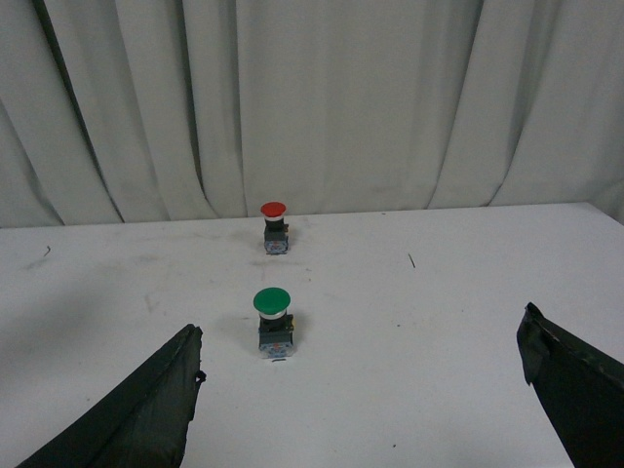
If the image is read out row by row starting from the top, is the red button near 274,209 reached before the green button near 271,301?
=> yes
To drag a selection box from the center of the red button near 274,209 to the center of the green button near 271,301 in top-origin pixel coordinates, would the y displacement be negative or positive?
=> positive
